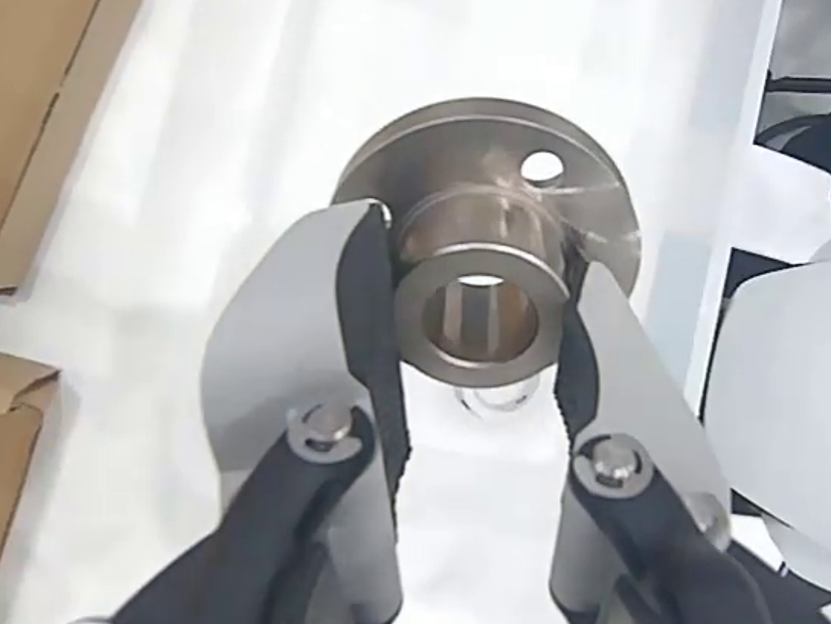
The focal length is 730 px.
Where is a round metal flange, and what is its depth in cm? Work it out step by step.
Pixel: (500, 199)
Edges: (397, 277), (623, 178)
Apparent size = √((623 − 397)² + (277 − 178)²) = 247 px
Real size ≈ 4.1 cm
Distance from the camera = focal length × real size ÷ apparent size = 730 × 4.1 ÷ 247 = 12.1 cm
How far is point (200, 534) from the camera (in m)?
0.33
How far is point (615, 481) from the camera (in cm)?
8.8
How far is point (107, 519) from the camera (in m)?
0.32
